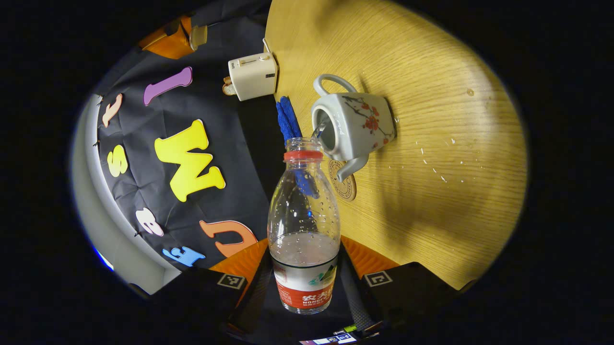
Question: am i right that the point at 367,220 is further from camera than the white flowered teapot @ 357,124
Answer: yep

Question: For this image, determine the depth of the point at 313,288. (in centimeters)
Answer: Roughly 8.8 centimeters.

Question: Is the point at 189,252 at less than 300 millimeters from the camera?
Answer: nope

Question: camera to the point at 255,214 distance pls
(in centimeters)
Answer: Around 61.5 centimeters.

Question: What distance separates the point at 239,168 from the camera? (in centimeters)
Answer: Maybe 56.4 centimeters.

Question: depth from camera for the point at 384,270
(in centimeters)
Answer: Somewhere near 6.4 centimeters.

